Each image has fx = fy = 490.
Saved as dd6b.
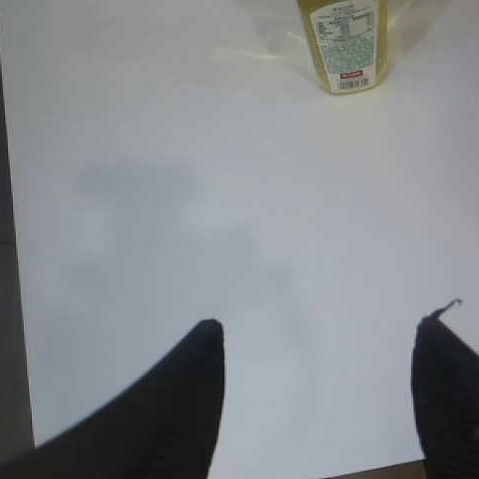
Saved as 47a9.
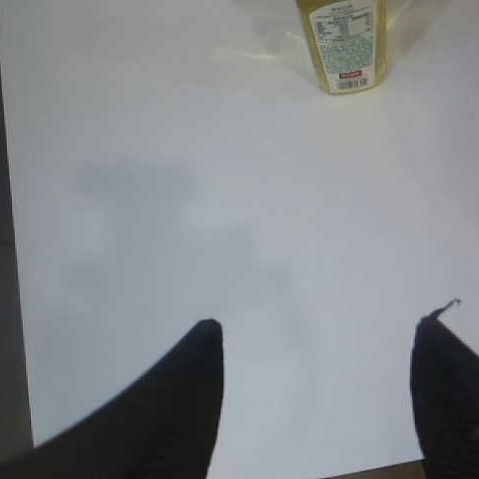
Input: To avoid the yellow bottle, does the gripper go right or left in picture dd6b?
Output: left
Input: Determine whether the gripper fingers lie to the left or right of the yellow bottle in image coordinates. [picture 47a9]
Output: left
